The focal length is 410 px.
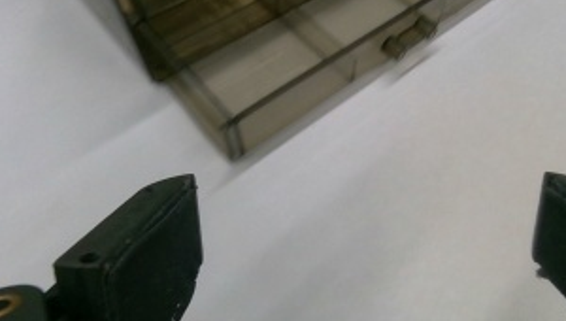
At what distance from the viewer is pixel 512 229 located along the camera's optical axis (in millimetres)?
173

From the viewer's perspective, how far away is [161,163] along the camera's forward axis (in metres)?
0.204

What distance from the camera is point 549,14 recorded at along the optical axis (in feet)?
0.801

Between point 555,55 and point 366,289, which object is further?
point 555,55

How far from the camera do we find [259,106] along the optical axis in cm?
18.2

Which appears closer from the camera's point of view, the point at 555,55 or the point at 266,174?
the point at 266,174

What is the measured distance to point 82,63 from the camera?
9.57 inches

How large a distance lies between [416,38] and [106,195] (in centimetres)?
17.5

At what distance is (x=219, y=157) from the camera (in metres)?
0.204

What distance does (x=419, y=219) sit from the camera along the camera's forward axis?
0.179m

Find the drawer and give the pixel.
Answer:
(340, 48)

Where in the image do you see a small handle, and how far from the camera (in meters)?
(410, 34), 0.217 meters

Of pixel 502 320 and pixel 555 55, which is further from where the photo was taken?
pixel 555 55

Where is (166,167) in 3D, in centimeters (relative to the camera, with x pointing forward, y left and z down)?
(20.3, 5.5, 0.3)

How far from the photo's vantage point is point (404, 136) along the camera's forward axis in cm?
20.3

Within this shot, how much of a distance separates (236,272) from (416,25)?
0.158m

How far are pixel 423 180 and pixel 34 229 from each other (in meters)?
0.177

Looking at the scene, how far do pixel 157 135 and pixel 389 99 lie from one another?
121 mm

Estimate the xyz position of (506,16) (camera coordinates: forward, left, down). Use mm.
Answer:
(246, -141, -91)
